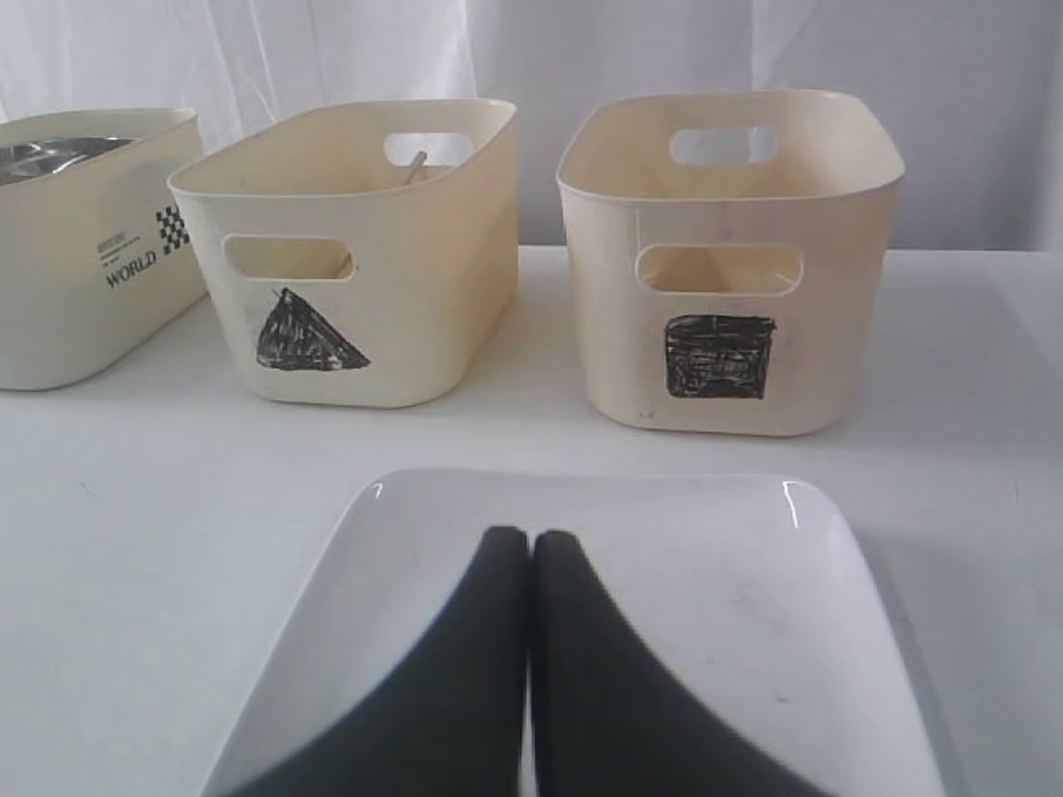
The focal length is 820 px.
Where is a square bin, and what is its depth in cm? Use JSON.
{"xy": [724, 278], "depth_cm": 45.6}
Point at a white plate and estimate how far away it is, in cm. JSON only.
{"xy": [739, 573], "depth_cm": 36.1}
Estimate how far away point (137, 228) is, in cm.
61.3
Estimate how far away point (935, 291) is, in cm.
60.1
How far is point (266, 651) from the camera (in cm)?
32.7
